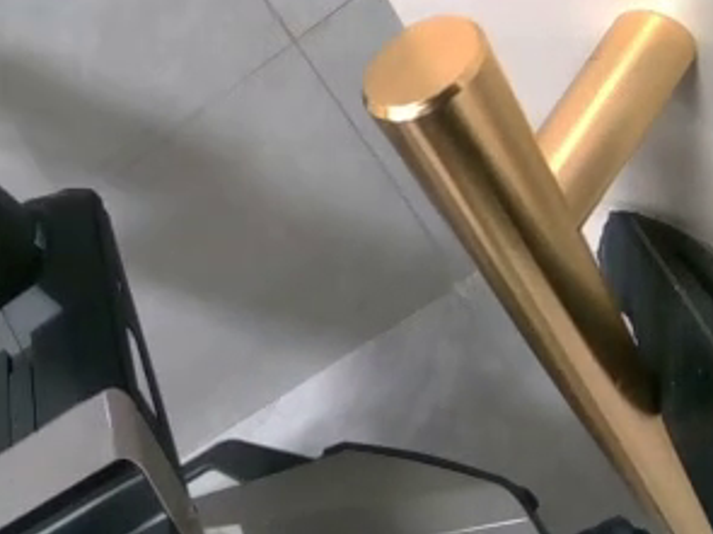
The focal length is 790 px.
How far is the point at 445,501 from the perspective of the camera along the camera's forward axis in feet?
1.82

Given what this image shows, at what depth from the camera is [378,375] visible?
3.105ft

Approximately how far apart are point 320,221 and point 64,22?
1.085 ft

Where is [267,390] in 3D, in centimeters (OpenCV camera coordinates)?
(-11.9, 16.0, 103.2)

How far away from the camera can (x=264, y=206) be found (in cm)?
80.4

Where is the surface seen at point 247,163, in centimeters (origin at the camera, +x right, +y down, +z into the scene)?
(-10.7, -10.1, 76.1)

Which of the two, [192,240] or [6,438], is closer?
[6,438]

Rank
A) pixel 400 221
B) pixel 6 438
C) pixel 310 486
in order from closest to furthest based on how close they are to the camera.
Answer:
1. pixel 6 438
2. pixel 310 486
3. pixel 400 221

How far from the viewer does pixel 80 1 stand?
617mm

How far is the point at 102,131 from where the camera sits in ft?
2.28

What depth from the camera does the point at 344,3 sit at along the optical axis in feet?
2.27

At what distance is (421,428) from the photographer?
87.4cm

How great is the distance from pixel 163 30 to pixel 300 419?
0.53m

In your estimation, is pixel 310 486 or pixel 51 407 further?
pixel 310 486

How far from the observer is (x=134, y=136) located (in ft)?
2.32

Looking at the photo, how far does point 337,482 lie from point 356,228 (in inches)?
12.87

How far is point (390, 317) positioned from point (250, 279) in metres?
0.19

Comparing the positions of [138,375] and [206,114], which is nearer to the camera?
[138,375]

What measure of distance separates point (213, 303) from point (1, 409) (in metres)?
0.42

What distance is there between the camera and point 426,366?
0.92m

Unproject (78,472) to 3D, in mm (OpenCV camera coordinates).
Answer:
(-147, 109, 405)

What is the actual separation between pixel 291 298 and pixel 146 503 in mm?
522

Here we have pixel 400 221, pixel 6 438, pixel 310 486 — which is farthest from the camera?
pixel 400 221
